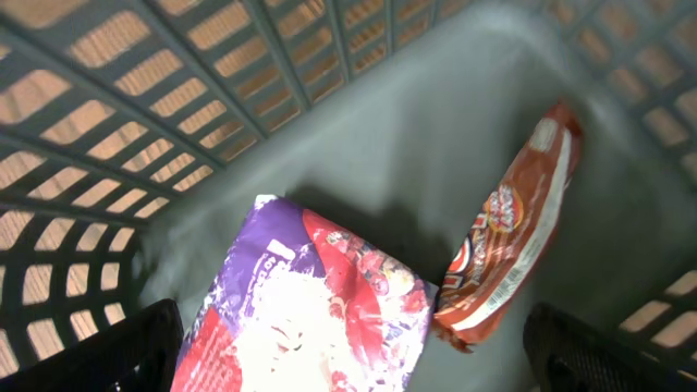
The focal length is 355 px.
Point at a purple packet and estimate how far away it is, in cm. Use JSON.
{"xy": [305, 310], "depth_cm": 18.4}
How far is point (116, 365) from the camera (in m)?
0.072
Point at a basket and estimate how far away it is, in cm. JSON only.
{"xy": [217, 119], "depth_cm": 20.1}
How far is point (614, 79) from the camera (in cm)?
23.7
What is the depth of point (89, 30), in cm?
12.1
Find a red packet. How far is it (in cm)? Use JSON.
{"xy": [513, 256], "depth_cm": 21.8}
